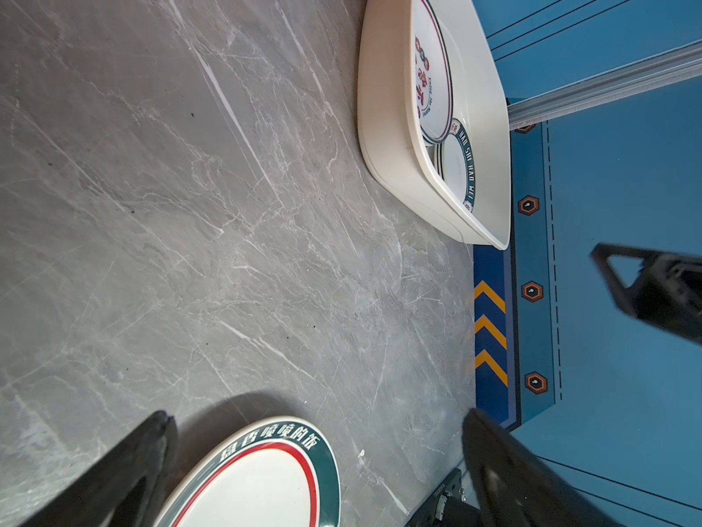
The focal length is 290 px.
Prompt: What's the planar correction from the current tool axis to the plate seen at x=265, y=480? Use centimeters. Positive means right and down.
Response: (-4.2, +18.2)

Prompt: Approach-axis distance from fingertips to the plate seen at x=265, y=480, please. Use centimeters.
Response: 8.4

